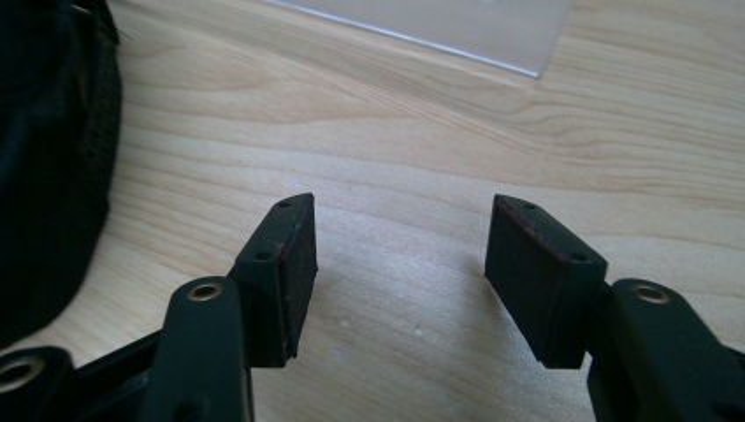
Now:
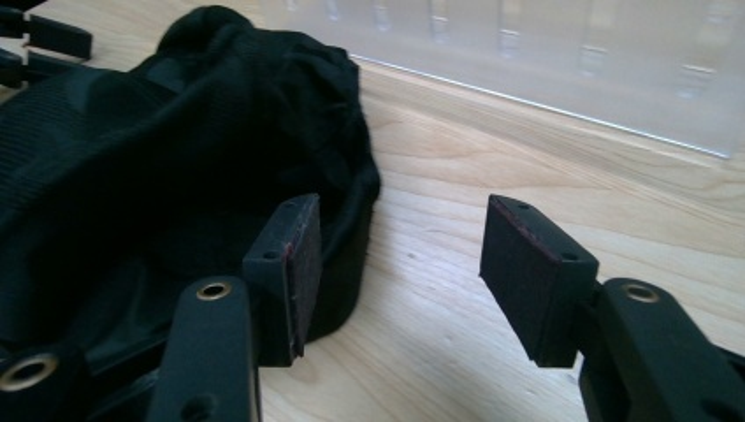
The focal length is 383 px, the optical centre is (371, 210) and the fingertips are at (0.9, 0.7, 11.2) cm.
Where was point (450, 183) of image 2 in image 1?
[231, 121]
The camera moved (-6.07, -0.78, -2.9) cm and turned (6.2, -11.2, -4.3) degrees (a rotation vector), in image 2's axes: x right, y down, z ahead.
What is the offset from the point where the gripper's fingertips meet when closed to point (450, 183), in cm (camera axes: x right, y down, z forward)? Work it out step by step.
Match in image 1: (231, 121)
Lens distortion: small
Without the rotation = (231, 121) rotated by (-6.2, 11.2, 4.3) degrees = (318, 160)
Disparity in x = 318 - 450 = -132 px
Pixels from centre = 318 - 371 = -53 px
Depth = (focal length · move right - pixels from centre · move ahead) / disparity = (383 · (-6.07) - (-53) · (-2.9)) / (-132) = (-2324.81 - 153.7) / (-132) = -2478.51 / (-132) = 18.8 cm
Right of the camera = (x - centre x) · depth / focal length = (450 - 371) · 18.8 / 383 = 3.9 cm
Down from the camera = (y - centre y) · depth / focal length = (183 - 210) · 18.8 / 383 = -1.3 cm
Offset = (right, down, depth) - fingertips = (3.9, -1.3, 18.8) - (0.9, 0.7, 11.2) = (3.0, -2.0, 7.6) cm
Between the fingers? no
